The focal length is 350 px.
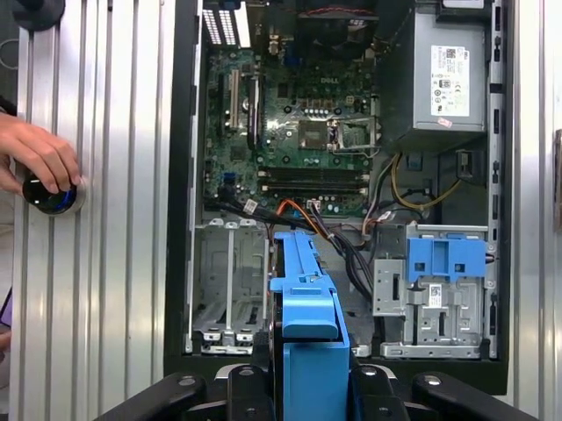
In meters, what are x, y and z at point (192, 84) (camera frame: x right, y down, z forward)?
(-0.090, -0.136, 0.362)

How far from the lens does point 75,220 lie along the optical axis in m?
0.528

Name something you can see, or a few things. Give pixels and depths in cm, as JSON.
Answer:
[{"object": "disk", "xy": [308, 325], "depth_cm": 10.9}, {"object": "black-and-blue knob", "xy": [54, 198], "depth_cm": 48.5}]

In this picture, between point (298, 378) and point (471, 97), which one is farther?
point (471, 97)

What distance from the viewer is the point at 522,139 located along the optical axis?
54.1cm

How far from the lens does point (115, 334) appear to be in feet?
1.726

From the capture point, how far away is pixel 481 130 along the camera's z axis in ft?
1.239

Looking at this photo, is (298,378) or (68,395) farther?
(68,395)

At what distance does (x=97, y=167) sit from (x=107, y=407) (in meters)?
0.368

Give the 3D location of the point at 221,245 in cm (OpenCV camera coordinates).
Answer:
(-8.6, 4.6, 52.4)

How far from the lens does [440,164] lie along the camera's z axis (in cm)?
52.3

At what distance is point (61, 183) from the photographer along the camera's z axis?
0.481 m

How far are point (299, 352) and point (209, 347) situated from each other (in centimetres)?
28.1

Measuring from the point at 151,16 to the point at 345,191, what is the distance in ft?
1.330

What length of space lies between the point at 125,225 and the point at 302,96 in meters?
0.331

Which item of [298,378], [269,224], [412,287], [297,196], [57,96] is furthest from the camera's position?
[57,96]

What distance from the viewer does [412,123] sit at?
1.242 feet

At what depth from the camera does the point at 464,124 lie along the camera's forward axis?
37.8 centimetres
